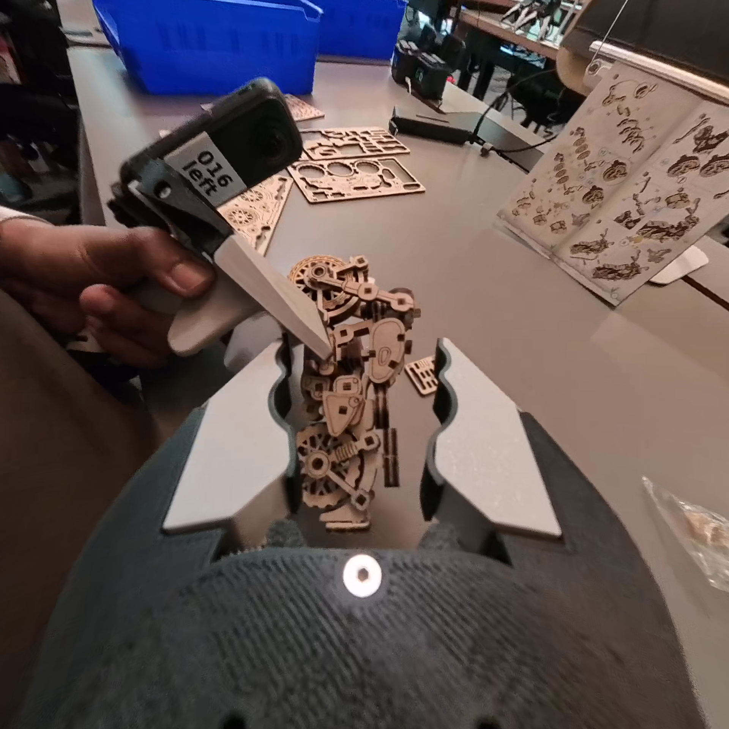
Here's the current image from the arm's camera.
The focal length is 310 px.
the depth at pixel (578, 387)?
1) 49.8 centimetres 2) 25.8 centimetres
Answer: 2
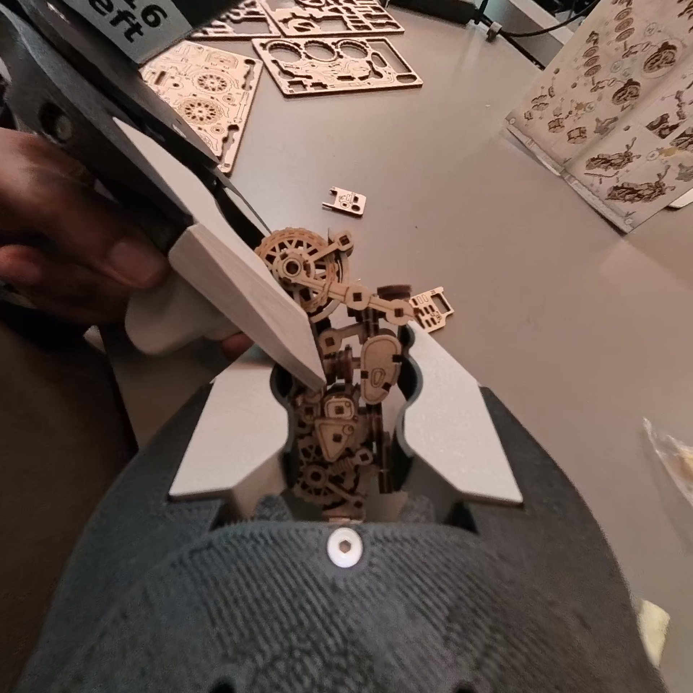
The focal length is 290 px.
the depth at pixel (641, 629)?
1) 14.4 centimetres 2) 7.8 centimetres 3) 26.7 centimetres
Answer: 1
